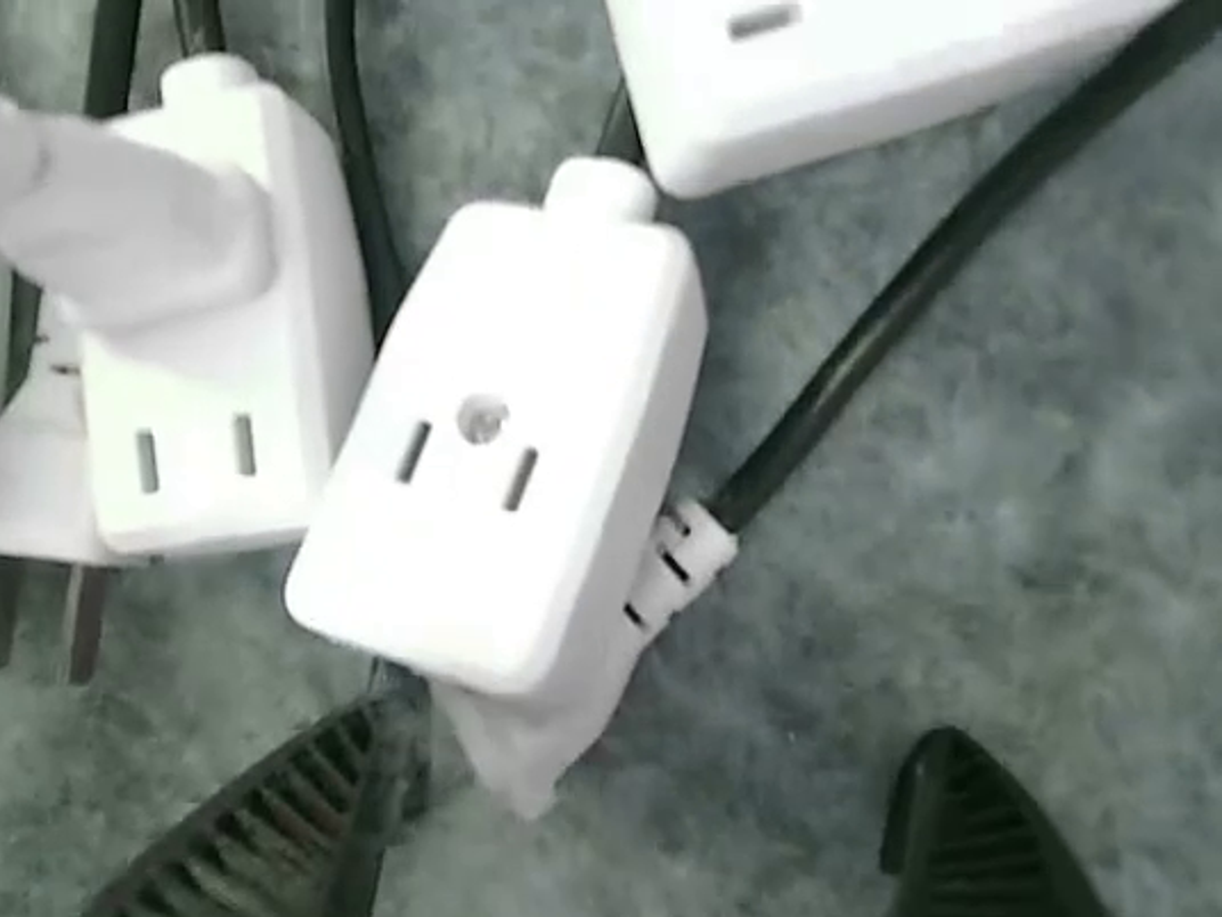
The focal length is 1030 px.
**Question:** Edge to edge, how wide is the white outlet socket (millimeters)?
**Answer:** 32mm

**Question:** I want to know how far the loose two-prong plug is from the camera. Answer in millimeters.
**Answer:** 126mm

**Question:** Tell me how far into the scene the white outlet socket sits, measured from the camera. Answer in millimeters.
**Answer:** 100mm

